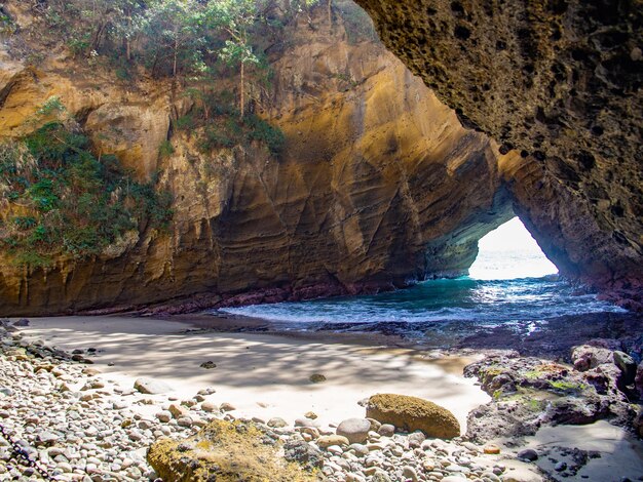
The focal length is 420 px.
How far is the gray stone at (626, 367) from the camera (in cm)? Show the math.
Edge pixels: (618, 350), (630, 384)
Real size ≈ 35.6 cm
Size in pixels = √((630 - 618)² + (384 - 350)²) = 36 px
Depth = focal length × real size / size in pixels = 420 × 35.6 / 36 = 415.3 cm
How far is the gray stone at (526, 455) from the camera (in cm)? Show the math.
Edge pixels: (517, 453), (538, 456)
Real size ≈ 14.0 cm
Size in pixels = √((538 - 517)² + (456 - 453)²) = 21 px
Depth = focal length × real size / size in pixels = 420 × 14.0 / 21 = 280.0 cm
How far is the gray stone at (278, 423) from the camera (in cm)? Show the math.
Edge pixels: (267, 423), (288, 424)
Real size ≈ 15.0 cm
Size in pixels = √((288 - 267)² + (424 - 423)²) = 21 px
Depth = focal length × real size / size in pixels = 420 × 15.0 / 21 = 300.0 cm
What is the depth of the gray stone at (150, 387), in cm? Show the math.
Edge pixels: (133, 384), (172, 390)
Real size ≈ 34.8 cm
Size in pixels = √((172 - 133)² + (390 - 384)²) = 39 px
Depth = focal length × real size / size in pixels = 420 × 34.8 / 39 = 374.8 cm
